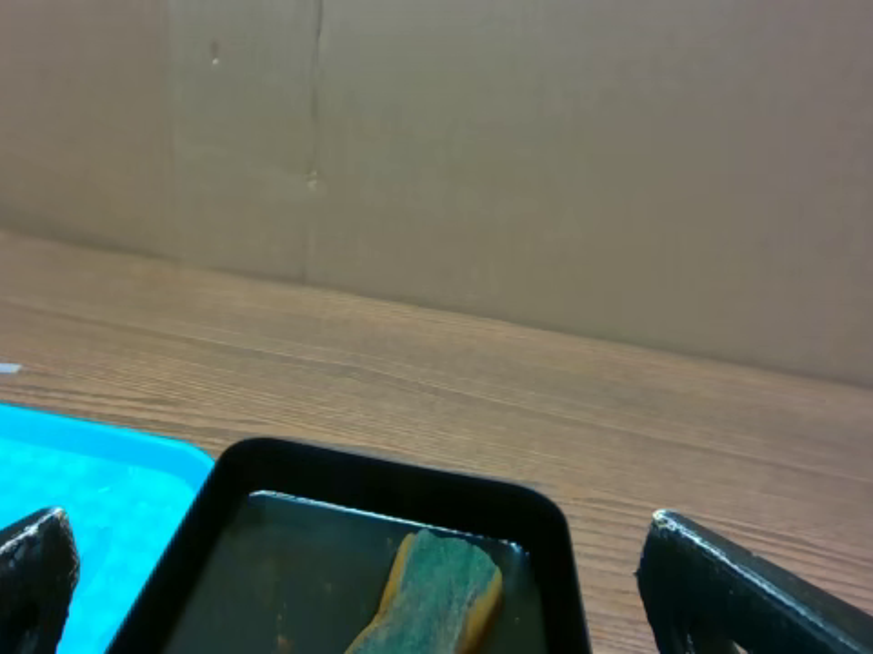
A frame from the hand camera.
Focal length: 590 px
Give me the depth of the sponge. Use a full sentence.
In this image, the depth of the sponge is roughly 0.271 meters.
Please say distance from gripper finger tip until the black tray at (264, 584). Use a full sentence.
Measured from the fingertips, the black tray is 0.228 meters away.
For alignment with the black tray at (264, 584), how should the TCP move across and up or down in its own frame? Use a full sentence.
The sideways and vertical offset from the gripper's axis to the black tray at (264, 584) is 0.046 meters left and 0.171 meters down.
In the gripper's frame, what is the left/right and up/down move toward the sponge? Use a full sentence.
Centering the claw on the sponge means moving it 0.040 meters right and 0.152 meters down.
